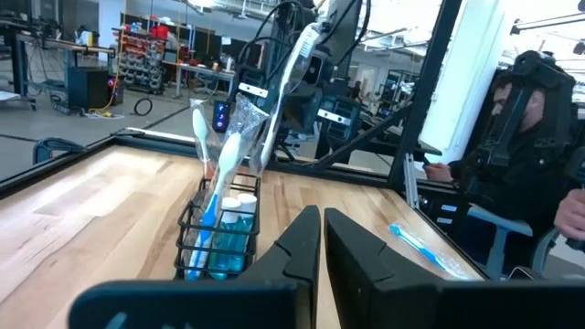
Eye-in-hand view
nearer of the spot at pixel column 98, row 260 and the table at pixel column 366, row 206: The spot at pixel column 98, row 260
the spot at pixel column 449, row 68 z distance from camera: 3.42 metres
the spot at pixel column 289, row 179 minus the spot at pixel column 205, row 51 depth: -3.53 metres
